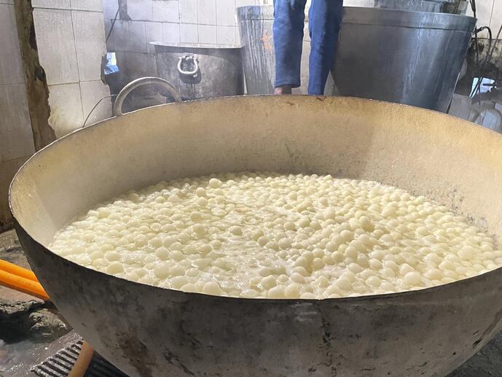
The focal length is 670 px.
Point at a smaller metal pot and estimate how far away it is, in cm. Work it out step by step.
Location: (200, 68)
Endpoints: (156, 59), (242, 78)
Apparent size = √((242 - 156)² + (78 - 59)²) = 88 px
True size ≈ 41.7 cm
Distance from the camera = focal length · true size / apparent size = 670 · 41.7 / 88 = 317.5 cm
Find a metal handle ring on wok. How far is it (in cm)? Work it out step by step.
Location: (140, 84)
Endpoints: (115, 99), (171, 84)
Apparent size = √((171 - 115)² + (99 - 84)²) = 58 px
True size ≈ 16.5 cm
Distance from the camera = focal length · true size / apparent size = 670 · 16.5 / 58 = 190.6 cm
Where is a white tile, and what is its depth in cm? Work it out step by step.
Location: (56, 45)
Endpoints: (49, 9), (63, 83)
Apparent size = √((63 - 49)² + (83 - 9)²) = 75 px
True size ≈ 34.3 cm
Distance from the camera = focal length · true size / apparent size = 670 · 34.3 / 75 = 306.4 cm
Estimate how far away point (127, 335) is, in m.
1.258
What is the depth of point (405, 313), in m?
1.219
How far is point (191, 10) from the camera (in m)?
3.898
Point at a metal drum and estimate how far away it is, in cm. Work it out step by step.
Location: (372, 52)
Endpoints: (243, 50), (464, 55)
Apparent size = √((464 - 243)² + (55 - 50)²) = 221 px
True size ≈ 88.4 cm
Distance from the camera = focal length · true size / apparent size = 670 · 88.4 / 221 = 268.0 cm
